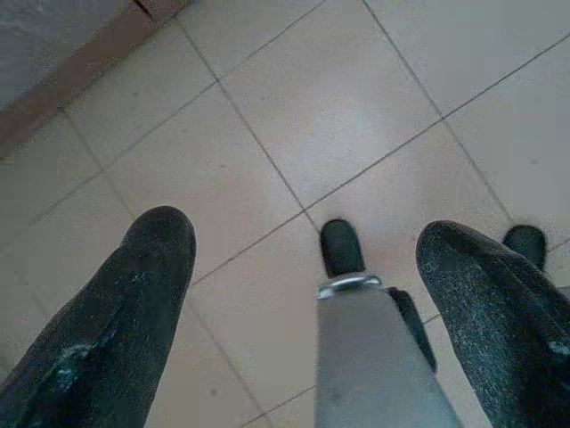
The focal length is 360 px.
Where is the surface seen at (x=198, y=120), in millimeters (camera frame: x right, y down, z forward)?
(-169, -177, 678)

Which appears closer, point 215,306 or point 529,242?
point 529,242

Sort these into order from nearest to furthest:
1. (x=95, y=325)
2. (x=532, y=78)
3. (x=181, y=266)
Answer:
(x=95, y=325) → (x=181, y=266) → (x=532, y=78)

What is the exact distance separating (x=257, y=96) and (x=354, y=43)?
0.194 metres

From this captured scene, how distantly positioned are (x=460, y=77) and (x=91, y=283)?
67.5 centimetres

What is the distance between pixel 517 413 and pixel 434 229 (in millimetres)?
45

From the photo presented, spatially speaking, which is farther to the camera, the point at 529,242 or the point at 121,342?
the point at 529,242

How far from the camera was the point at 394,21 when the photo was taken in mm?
611

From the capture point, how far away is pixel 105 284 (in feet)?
0.218

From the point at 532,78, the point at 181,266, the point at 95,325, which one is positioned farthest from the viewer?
the point at 532,78

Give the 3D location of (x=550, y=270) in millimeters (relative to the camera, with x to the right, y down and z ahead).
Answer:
(444, 94, 602)

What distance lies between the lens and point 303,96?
645 millimetres

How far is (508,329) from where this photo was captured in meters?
0.064

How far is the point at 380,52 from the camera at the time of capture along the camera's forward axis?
61.9 centimetres

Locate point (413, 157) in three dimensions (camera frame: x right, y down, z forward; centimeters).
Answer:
(22.0, -10.0, 62.6)

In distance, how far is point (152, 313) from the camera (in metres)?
0.071

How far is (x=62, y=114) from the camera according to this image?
71.9 centimetres

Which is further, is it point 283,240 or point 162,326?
point 283,240

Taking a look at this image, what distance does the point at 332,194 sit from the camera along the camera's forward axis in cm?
65.3

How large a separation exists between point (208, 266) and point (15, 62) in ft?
1.461

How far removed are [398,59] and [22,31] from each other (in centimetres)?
56.4

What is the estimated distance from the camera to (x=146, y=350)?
70 mm

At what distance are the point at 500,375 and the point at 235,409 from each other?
76.3 centimetres
